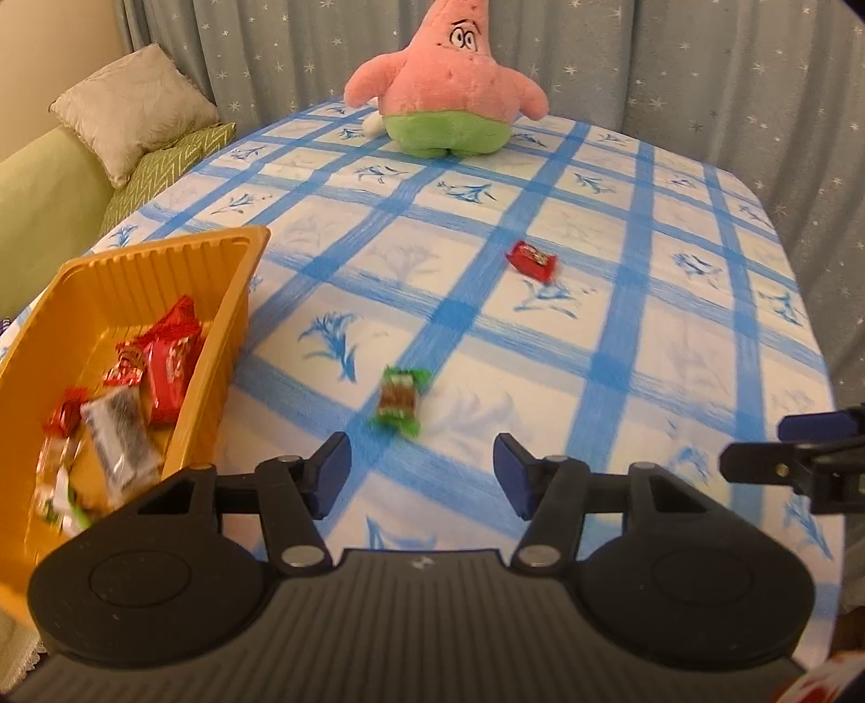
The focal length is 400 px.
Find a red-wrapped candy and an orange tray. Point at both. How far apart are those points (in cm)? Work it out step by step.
Red-wrapped candy: pixel (536, 264), depth ≈ 30.0 cm
Orange tray: pixel (100, 301), depth ≈ 26.3 cm
Gap across the image ≈ 36.4 cm
Depth gap = 30.0 - 26.3 = 3.7 cm
Total distance = √(gap across the image² + depth gap²) = √(36.4² + 3.7²) = 36.6 cm
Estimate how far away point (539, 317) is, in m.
0.278
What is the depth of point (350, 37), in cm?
69.6
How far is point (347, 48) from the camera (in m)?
0.720
